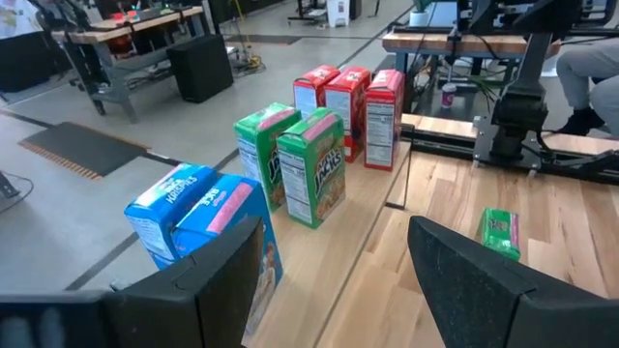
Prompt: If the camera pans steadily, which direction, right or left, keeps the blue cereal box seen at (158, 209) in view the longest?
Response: Left.

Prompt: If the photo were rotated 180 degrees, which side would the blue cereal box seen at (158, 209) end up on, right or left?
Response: Right.

